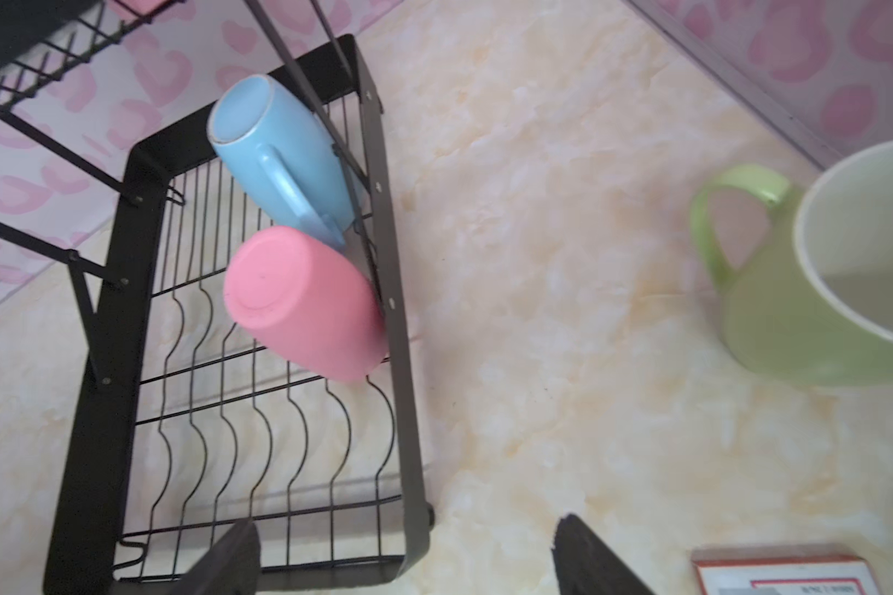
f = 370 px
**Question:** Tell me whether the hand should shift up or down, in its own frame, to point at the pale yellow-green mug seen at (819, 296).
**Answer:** Up

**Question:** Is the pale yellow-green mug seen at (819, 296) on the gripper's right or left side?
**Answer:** Right

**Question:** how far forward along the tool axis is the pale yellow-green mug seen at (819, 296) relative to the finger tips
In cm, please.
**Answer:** 6.7 cm

